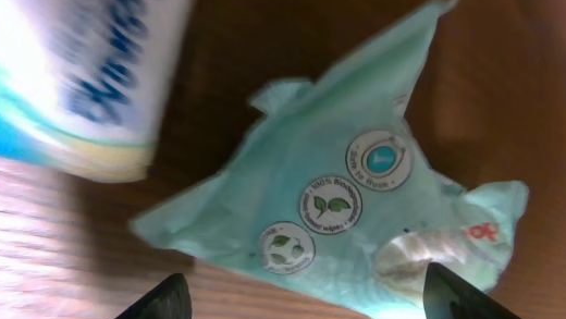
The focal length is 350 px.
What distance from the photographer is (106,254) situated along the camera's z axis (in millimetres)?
95

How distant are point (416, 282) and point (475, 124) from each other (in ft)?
0.254

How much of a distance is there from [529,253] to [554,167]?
5.0 cm

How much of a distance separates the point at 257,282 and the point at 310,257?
0.131 feet

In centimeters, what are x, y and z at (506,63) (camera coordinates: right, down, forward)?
(8.9, -3.8, 13.6)

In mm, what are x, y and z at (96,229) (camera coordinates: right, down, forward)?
(-48, 18, 92)

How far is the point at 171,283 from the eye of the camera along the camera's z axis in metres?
0.082

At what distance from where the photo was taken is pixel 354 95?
8.3 centimetres

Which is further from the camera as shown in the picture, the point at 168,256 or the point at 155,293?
the point at 168,256

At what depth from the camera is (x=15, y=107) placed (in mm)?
52

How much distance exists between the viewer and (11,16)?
0.049m

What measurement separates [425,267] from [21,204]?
0.329ft

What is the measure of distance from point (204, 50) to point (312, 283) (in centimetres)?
6.5

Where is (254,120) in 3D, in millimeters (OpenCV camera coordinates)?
(-8, -11, 101)

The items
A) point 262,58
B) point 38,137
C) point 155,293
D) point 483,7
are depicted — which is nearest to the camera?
point 38,137

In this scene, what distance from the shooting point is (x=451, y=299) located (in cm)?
7.7

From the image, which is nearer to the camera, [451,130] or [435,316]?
[435,316]

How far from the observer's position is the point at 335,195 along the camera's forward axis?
8.3 centimetres

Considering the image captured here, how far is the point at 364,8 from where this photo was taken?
0.345ft

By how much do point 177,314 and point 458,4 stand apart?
128 millimetres

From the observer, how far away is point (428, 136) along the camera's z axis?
0.130m

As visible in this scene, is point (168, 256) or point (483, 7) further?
point (483, 7)

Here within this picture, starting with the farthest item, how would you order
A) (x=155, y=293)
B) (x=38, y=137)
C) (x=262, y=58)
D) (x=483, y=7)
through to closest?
(x=483, y=7) > (x=262, y=58) > (x=155, y=293) > (x=38, y=137)
